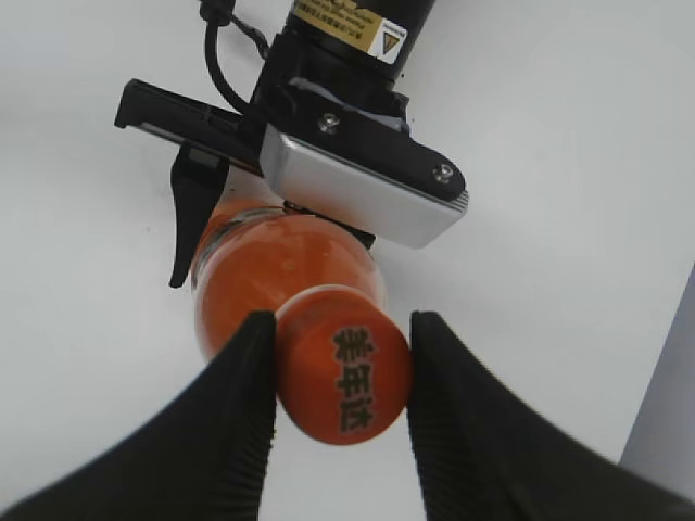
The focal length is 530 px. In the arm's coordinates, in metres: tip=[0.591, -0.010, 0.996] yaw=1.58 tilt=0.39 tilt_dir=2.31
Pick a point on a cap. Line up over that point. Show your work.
Cap: pixel (341, 375)
Where the gripper would land: (345, 352)
Gap right in the image ≈ -0.006 m
Gap up in the image ≈ 0.003 m
Image right, in the arm's axes = (cos(yaw), sin(yaw)) = (cos(1.58), sin(1.58)) = (-0.009, 1.000)
Image up, in the arm's axes = (-sin(yaw), cos(yaw)) = (-1.000, -0.009)
Move = gap right × image right + gap up × image up = -0.006 × (-0.009, 1.000) + 0.003 × (-1.000, -0.009) = (-0.003, -0.006) m
Target = tip + move = (0.591, -0.010) + (-0.003, -0.006) = (0.588, -0.016) m
Length of the move = √((-0.003)² + (-0.006)²) = 0.007 m
Lined up before the move (within 0.02 m)? 0.007 < 0.02, so yes
